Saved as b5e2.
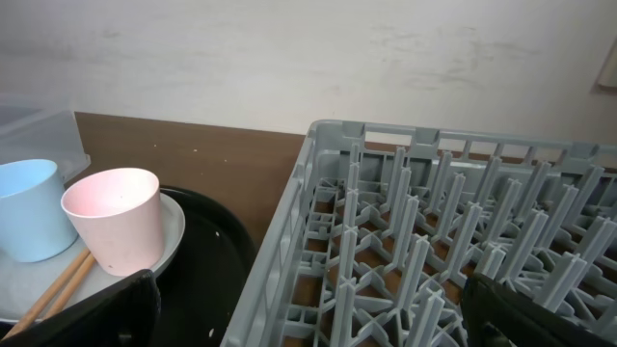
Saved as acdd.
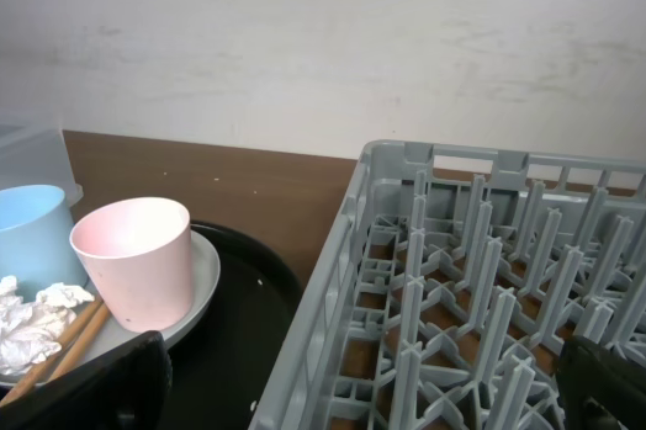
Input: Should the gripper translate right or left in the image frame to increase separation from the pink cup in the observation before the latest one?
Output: right
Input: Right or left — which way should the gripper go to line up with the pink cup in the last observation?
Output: left
